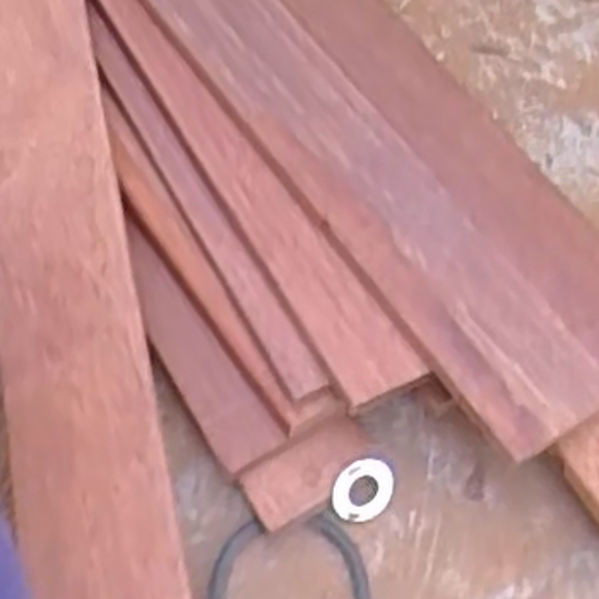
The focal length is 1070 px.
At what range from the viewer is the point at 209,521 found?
53.5cm

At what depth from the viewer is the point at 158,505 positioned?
1.486 ft

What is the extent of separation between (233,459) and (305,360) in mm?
60

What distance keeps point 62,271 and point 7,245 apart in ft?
0.098

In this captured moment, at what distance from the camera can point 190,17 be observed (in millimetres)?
591

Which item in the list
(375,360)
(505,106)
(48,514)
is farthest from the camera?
(505,106)

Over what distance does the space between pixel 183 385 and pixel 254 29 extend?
0.199 m

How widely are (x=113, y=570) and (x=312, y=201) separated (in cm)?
19.8

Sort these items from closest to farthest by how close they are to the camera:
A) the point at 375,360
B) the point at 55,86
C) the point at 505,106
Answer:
the point at 375,360
the point at 55,86
the point at 505,106

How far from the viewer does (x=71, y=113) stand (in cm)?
54.9

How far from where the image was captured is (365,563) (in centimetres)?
51.9

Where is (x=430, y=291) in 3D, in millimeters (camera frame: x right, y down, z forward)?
(62, -4, 507)

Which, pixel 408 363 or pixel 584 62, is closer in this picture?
pixel 408 363

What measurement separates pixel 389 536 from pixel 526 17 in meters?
0.338

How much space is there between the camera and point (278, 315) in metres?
0.516

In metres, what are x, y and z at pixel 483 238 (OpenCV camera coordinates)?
(0.091, -0.030, 0.528)

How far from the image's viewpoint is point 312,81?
0.565 meters

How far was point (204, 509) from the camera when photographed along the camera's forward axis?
537 millimetres

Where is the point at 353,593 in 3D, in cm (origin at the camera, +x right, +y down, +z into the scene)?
(2.6, 13.7, 51.3)

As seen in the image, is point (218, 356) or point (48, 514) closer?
point (48, 514)

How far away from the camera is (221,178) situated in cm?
55.3

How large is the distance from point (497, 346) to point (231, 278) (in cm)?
13.5
